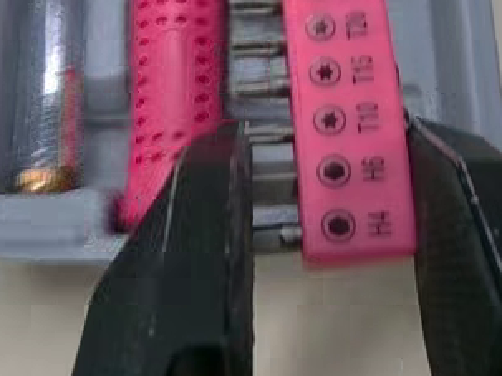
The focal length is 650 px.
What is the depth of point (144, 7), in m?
0.146
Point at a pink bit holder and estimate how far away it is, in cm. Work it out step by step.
Location: (337, 108)
Endpoints: (291, 116), (403, 104)
Size in pixels = √((403 - 291)² + (116 - 104)²) = 113 px
Actual size ≈ 1.7 cm
Depth = focal length × actual size / size in pixels = 650 × 1.7 / 113 = 9.8 cm
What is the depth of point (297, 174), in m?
0.096
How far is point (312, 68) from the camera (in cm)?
10.1
